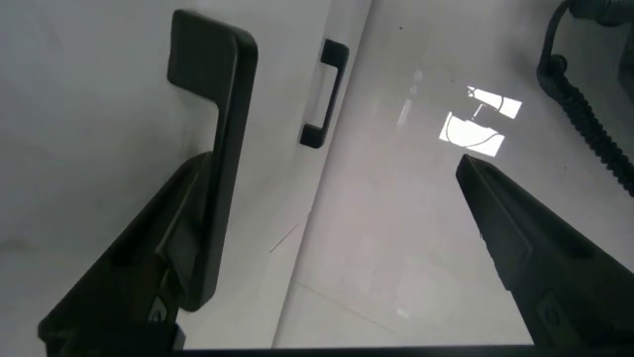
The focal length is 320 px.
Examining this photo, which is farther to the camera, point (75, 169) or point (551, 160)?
point (551, 160)

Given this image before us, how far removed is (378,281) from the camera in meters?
0.580

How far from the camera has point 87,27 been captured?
97 mm

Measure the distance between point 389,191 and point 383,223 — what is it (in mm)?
57

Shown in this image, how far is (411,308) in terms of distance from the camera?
571 mm

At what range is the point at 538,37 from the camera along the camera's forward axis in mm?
402

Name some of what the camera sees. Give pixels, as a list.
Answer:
- black drawer handle [234,119]

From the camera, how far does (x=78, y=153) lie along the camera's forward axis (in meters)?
0.106

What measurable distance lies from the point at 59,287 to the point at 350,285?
53.3cm

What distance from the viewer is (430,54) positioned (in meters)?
0.453

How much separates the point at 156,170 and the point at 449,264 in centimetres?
49.5

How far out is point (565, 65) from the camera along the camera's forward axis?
1.032 feet

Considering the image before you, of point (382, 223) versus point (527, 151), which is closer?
point (527, 151)

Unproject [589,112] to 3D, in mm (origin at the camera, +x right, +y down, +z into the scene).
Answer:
(303, -80, 356)

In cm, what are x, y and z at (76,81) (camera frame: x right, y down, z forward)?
(-7.4, -3.2, 9.9)

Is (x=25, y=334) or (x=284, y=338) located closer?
(x=25, y=334)

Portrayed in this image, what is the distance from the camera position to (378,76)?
19.17 inches

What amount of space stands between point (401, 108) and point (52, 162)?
1.487 feet
